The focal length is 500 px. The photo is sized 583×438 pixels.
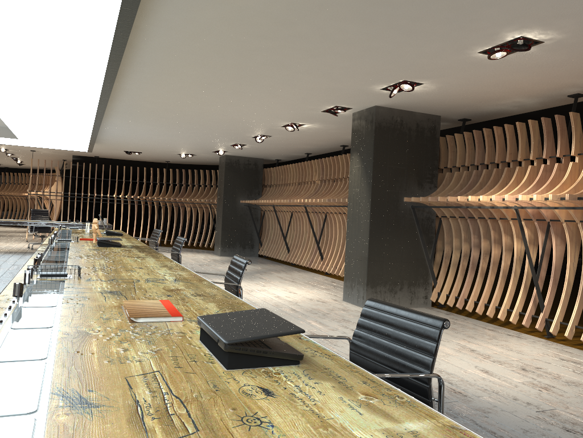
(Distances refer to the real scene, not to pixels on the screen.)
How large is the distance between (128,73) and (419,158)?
4058 millimetres

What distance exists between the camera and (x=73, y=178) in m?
27.0

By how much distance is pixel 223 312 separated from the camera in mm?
2326

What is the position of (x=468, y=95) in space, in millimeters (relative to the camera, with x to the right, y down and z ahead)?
(2148, -1388, 6116)

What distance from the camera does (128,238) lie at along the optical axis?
7482 mm

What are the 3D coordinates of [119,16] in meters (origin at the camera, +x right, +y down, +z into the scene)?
(-1.20, -1.35, 3.54)

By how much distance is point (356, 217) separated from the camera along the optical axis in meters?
7.22

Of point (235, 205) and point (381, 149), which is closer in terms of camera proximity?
point (381, 149)

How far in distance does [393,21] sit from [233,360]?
329 cm

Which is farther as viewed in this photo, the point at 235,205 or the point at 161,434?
the point at 235,205

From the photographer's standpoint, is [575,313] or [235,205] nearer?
[575,313]

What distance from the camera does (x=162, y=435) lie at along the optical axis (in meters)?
1.03

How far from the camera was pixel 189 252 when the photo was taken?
14350mm

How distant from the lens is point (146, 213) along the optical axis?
31.8 m

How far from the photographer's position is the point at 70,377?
1343 millimetres

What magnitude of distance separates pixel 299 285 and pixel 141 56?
4.92 m

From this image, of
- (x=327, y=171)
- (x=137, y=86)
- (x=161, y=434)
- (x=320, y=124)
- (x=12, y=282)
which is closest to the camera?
(x=161, y=434)

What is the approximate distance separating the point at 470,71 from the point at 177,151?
980 cm

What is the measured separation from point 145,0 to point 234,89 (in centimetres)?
262

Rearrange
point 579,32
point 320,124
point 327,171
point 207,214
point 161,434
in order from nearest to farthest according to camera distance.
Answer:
point 161,434
point 579,32
point 320,124
point 327,171
point 207,214

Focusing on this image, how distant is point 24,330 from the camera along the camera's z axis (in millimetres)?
1785

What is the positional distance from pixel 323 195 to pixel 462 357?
20.8ft

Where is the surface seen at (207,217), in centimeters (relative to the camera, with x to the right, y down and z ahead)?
(-268, 21, 1609)
